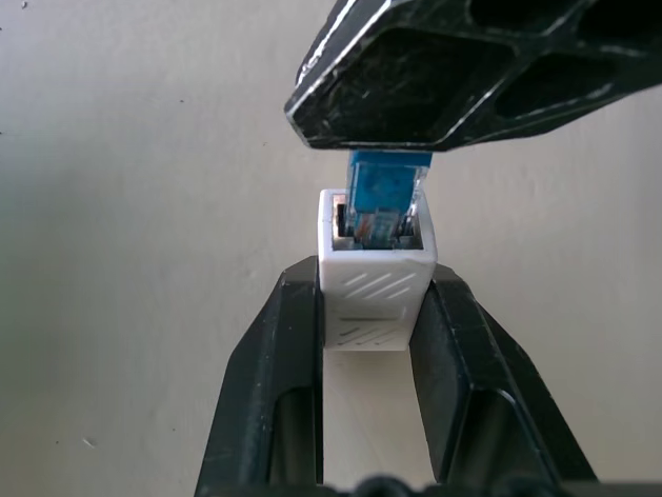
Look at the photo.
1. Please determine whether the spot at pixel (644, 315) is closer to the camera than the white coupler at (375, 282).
No
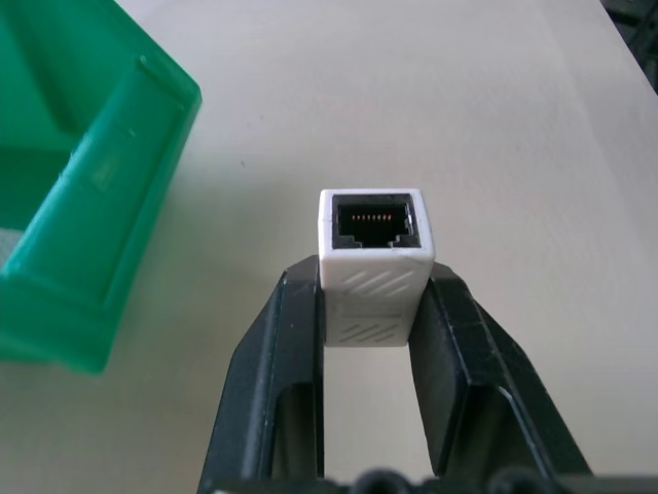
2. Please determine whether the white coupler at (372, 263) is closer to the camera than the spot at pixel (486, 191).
Yes
